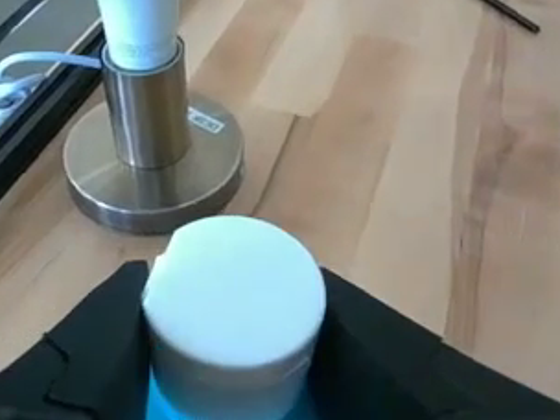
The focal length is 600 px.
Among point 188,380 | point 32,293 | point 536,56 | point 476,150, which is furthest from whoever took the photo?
point 536,56

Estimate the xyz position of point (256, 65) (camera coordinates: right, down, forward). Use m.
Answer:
(-0.017, -0.095, 0.393)

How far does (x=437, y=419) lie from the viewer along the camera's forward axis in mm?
64

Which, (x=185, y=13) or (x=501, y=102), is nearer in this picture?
(x=501, y=102)

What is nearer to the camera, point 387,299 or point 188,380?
point 188,380

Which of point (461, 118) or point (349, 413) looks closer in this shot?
point (349, 413)

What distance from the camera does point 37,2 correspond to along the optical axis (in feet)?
6.46

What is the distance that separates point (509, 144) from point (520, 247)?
0.07 meters

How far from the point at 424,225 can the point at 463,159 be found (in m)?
0.06

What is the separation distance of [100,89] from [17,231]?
0.382 ft

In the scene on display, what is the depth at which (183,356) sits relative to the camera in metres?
0.08

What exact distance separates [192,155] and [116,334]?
0.24 meters

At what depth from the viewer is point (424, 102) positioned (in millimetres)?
377

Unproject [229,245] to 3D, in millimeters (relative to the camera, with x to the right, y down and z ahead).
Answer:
(-8, 5, 90)

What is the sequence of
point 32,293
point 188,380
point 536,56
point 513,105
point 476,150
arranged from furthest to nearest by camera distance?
1. point 536,56
2. point 513,105
3. point 476,150
4. point 32,293
5. point 188,380

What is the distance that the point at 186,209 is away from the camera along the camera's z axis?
0.955 feet

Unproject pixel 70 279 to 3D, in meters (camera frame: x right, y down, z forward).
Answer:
(-0.100, 0.033, 0.275)

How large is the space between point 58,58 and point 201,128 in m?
0.10

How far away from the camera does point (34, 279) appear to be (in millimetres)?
273

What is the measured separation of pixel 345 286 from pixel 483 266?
0.711 ft

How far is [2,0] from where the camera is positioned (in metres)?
1.97

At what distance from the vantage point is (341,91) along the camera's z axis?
14.96 inches

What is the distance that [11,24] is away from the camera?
6.153 feet
